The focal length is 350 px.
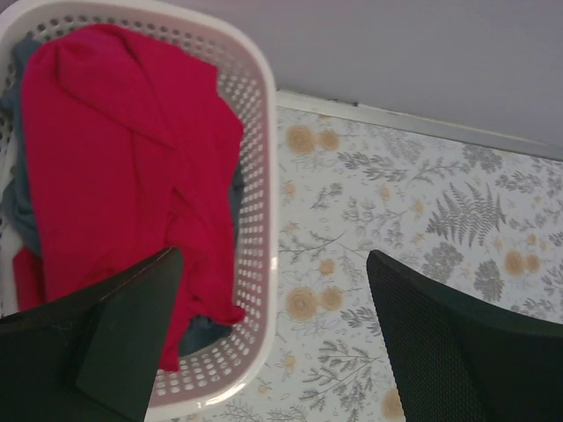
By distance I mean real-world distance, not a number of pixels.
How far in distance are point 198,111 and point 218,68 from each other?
0.065 meters

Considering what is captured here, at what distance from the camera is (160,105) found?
30.2 cm

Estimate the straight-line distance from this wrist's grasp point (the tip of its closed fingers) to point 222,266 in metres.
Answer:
0.195

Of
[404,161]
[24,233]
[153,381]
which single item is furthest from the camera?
[404,161]

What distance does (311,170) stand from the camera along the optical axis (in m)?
0.437

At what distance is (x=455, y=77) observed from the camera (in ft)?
1.351

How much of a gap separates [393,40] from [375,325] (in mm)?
332

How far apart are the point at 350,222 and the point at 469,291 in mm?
214

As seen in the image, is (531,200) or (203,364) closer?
(203,364)

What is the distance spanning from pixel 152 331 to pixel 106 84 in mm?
239

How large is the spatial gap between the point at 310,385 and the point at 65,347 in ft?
1.259

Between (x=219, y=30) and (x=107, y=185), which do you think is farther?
(x=219, y=30)

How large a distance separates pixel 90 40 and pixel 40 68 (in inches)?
1.80

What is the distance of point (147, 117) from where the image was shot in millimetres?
295

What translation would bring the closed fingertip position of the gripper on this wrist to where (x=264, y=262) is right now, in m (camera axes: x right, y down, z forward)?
(-0.008, 0.027, 0.172)

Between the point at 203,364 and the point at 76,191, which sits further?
the point at 203,364

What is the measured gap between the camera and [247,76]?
0.347m

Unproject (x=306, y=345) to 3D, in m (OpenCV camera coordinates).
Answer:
(0.038, 0.154, 0.406)

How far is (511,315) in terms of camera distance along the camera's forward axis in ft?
0.260

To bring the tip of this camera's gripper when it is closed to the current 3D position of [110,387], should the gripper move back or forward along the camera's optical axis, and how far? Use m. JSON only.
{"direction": "back", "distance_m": 0.062}

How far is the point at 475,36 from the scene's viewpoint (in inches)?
13.42

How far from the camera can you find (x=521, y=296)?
0.523 meters

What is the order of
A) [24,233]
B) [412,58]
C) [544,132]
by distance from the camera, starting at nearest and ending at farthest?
[24,233], [412,58], [544,132]

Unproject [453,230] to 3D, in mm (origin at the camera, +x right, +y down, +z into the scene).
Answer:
(259, 24, 497)

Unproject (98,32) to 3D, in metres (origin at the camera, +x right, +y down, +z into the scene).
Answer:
(-0.151, -0.156, 0.294)

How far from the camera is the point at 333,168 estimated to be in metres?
0.447

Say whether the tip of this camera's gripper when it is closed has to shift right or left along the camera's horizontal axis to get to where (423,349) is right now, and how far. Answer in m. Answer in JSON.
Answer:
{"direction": "right", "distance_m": 0.041}
